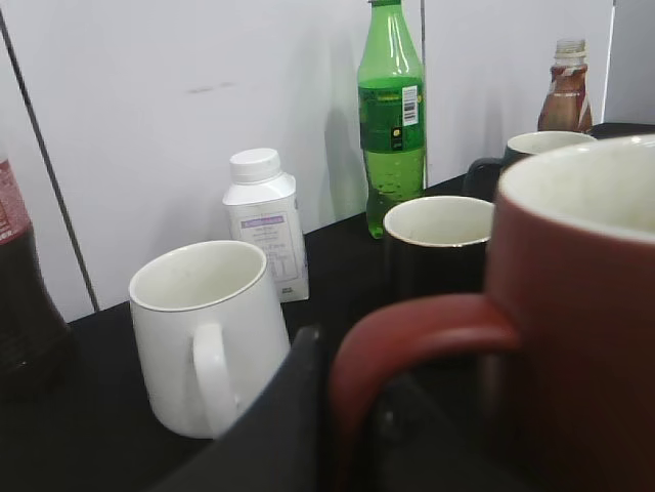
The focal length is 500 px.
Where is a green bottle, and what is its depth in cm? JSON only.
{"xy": [390, 76], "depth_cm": 43.8}
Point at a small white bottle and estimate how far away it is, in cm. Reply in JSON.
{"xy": [260, 197], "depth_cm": 37.8}
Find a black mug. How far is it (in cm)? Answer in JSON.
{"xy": [483, 174], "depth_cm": 50.3}
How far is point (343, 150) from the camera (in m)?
0.54
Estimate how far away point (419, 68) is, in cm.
44.8
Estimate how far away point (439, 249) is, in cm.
29.9
